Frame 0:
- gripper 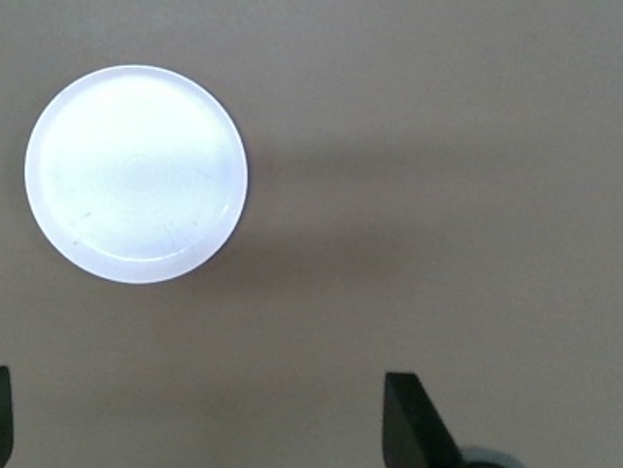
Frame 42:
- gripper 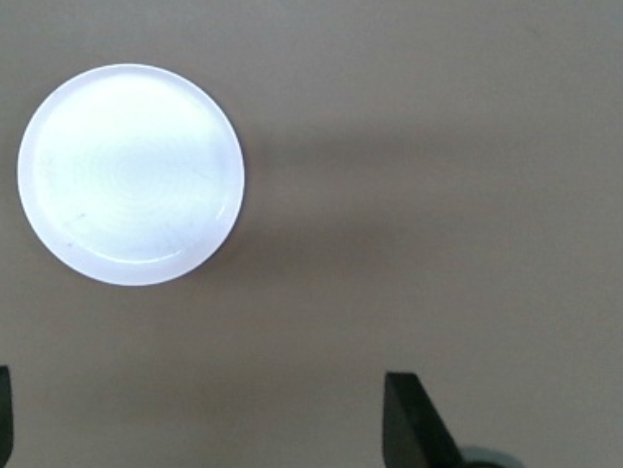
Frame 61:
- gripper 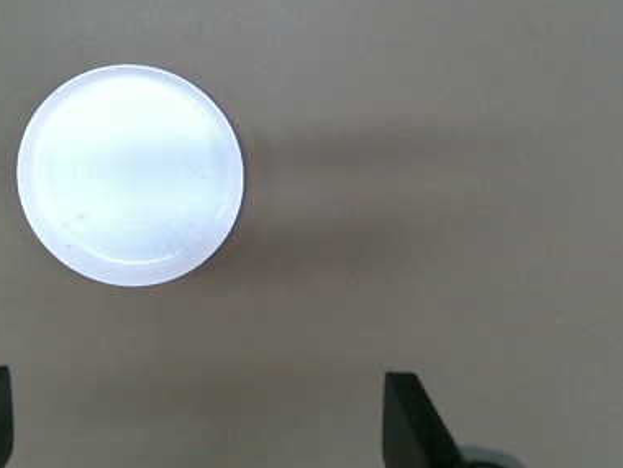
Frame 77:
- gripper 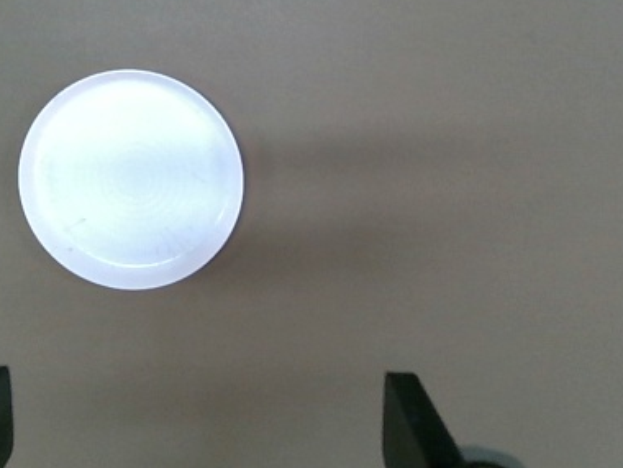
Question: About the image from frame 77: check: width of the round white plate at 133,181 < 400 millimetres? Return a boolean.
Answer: true

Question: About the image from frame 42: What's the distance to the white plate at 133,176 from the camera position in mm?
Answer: Somewhere near 531 millimetres.

